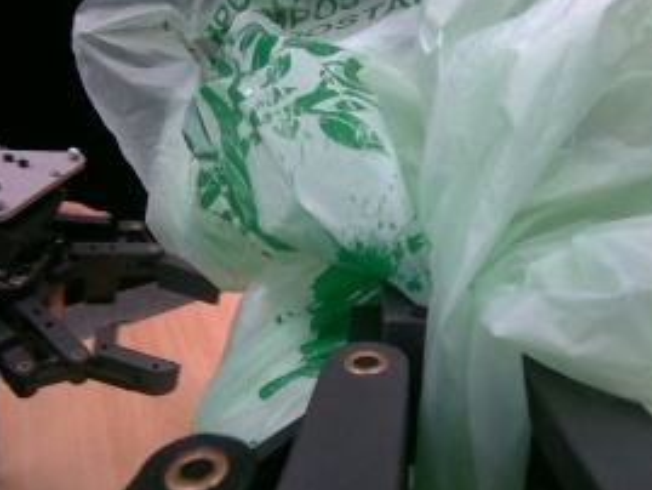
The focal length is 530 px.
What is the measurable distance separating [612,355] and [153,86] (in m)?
0.140

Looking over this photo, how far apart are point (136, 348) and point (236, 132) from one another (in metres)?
0.460

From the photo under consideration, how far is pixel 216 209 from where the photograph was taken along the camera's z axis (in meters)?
0.120

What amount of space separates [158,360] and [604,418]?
0.840 feet

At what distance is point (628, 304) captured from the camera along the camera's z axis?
6.2 centimetres

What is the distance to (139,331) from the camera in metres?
0.547

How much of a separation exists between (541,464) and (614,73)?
0.059 metres

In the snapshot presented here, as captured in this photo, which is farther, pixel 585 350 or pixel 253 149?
pixel 253 149

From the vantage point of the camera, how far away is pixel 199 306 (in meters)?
0.568

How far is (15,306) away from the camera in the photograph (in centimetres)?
27.8

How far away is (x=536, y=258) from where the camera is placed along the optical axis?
0.242 feet

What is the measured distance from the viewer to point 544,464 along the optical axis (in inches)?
2.64

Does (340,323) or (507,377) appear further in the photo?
(340,323)

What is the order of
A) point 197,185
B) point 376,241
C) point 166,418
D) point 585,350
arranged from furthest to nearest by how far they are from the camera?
point 166,418
point 197,185
point 376,241
point 585,350

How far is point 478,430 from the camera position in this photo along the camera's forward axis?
71 millimetres

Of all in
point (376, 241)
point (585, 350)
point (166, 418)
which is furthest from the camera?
point (166, 418)

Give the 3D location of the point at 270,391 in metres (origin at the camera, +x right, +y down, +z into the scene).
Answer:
(-0.010, 0.026, 0.096)

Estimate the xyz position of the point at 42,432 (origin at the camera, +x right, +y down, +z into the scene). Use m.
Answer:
(-0.230, 0.154, 0.459)

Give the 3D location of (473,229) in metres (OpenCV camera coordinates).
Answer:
(0.022, -0.002, 0.075)

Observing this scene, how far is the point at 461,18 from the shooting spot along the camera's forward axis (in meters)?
0.091

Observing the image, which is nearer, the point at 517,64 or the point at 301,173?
the point at 517,64

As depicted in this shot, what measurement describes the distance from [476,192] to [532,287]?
17mm

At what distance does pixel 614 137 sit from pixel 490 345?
0.040 m
